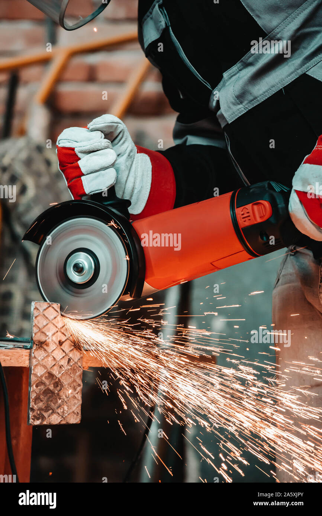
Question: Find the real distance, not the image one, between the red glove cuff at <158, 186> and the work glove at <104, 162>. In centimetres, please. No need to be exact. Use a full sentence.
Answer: The segment joining the red glove cuff at <158, 186> and the work glove at <104, 162> has a length of 11 cm.

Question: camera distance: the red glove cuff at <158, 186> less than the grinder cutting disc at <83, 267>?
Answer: no

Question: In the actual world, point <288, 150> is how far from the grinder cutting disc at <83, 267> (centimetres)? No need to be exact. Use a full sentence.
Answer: A string stretched from point <288, 150> to the grinder cutting disc at <83, 267> would measure 31 cm.

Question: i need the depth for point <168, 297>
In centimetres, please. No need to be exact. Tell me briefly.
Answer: The z-distance from the camera to point <168, 297> is 104 cm.

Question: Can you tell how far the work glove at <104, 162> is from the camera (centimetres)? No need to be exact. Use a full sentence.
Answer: Relative to the camera, the work glove at <104, 162> sits at a depth of 64 cm.

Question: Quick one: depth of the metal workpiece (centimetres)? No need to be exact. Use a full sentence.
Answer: As far as I can tell, the metal workpiece is 64 cm from the camera.

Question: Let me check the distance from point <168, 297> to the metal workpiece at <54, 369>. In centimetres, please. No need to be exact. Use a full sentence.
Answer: A straight line from point <168, 297> to the metal workpiece at <54, 369> would be 43 cm long.

